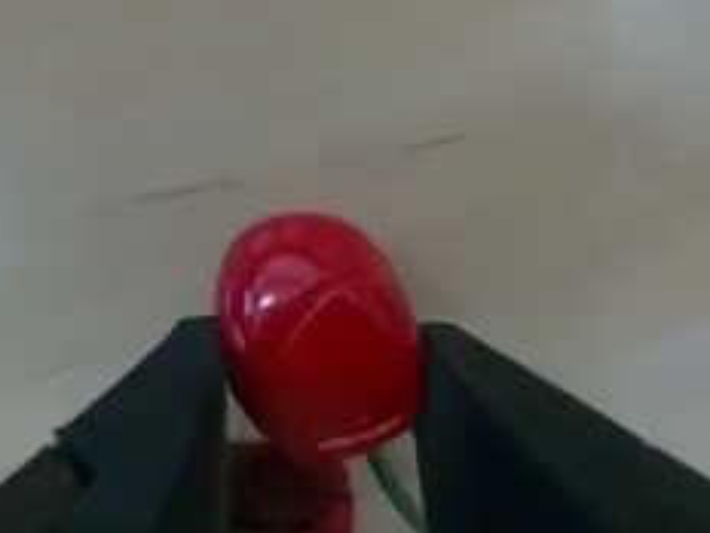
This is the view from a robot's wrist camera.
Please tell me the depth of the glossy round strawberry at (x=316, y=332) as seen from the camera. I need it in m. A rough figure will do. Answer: About 0.10 m
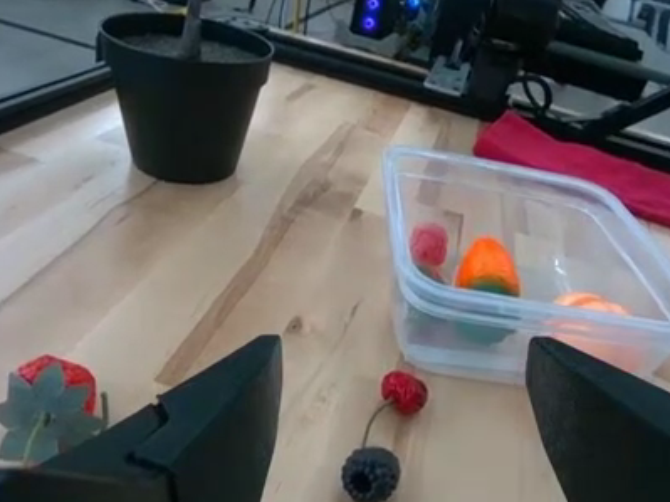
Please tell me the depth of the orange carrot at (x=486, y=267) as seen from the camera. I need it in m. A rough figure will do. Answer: About 0.34 m
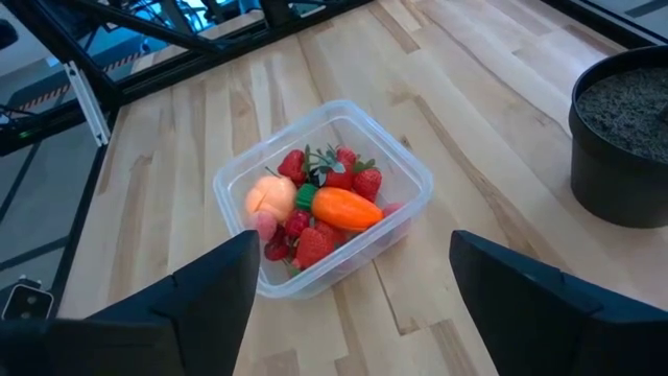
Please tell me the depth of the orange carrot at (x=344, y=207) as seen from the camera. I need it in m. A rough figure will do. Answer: About 0.32 m
